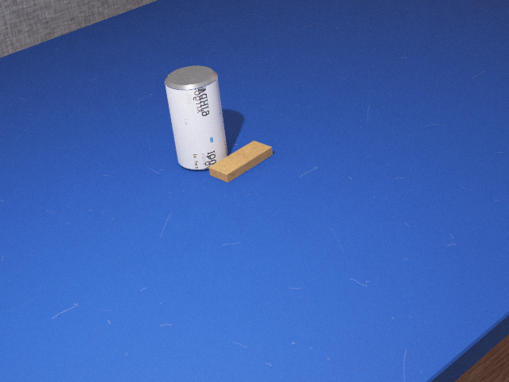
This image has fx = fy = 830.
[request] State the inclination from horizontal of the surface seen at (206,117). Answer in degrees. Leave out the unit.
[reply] 90
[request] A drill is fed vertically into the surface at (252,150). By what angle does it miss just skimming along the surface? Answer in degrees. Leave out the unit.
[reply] 90
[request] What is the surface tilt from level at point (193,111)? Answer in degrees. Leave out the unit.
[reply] 90
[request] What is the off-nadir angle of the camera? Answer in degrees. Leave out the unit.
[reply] 58
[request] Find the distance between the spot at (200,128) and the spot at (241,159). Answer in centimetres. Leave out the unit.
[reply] 6.8
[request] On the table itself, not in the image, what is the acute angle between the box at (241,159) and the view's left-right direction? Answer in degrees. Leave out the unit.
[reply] 47
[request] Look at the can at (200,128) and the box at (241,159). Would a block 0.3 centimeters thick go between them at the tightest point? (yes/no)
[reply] yes
